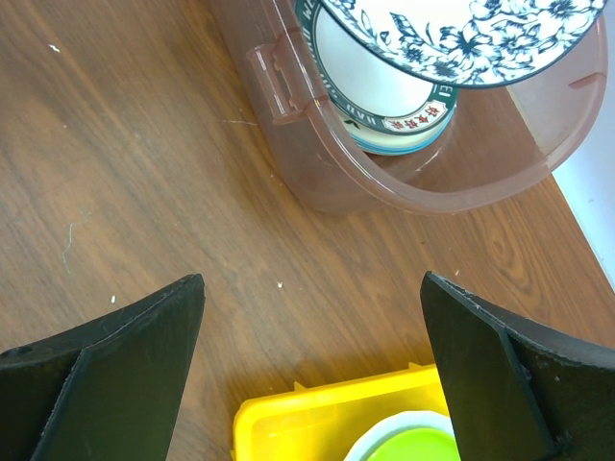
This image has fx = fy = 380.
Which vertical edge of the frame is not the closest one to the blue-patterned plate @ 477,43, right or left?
left
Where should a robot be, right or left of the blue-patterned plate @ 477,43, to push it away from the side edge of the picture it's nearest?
right
